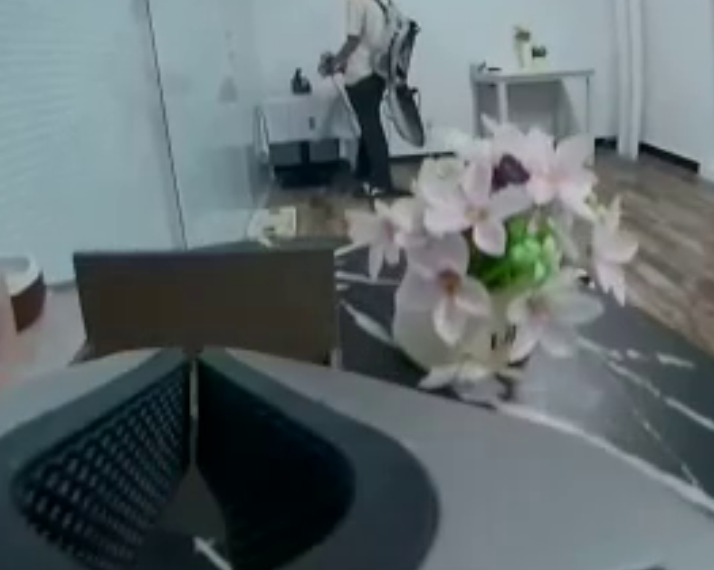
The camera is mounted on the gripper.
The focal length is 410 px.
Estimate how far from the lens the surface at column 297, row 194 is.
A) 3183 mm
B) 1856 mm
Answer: A
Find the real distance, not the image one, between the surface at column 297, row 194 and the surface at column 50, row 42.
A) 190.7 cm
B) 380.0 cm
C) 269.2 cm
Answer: C
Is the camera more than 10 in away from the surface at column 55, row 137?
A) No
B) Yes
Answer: B
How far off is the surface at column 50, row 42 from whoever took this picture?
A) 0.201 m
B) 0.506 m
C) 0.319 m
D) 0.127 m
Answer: B
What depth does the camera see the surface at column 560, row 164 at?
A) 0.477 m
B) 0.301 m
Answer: B
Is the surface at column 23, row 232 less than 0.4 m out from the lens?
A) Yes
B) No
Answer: B
